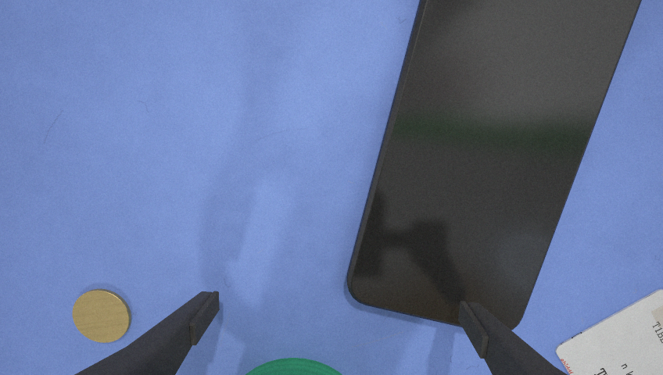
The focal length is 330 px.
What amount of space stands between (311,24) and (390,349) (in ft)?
0.474

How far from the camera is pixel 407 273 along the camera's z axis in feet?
0.452

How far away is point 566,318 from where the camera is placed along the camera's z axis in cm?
15.0

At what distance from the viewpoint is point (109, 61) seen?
0.435 ft

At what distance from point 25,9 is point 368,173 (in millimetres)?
149

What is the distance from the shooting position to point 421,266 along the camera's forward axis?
0.451 feet

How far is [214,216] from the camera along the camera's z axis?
0.143 m

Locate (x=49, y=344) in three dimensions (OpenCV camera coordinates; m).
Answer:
(-0.131, 0.073, 0.155)

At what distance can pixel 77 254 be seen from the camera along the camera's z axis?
147mm

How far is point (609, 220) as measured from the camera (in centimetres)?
14.2

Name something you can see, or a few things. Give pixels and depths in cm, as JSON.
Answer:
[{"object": "phone", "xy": [482, 151], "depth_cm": 12.9}, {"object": "coin", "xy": [102, 316], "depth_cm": 15.0}]

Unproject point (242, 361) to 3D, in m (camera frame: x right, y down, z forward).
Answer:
(-0.041, 0.081, 0.155)

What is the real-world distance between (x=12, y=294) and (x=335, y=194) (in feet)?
0.503

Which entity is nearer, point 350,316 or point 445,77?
point 445,77

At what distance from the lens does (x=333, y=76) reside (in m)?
0.133

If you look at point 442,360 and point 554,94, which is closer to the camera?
point 554,94

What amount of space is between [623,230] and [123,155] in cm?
21.4
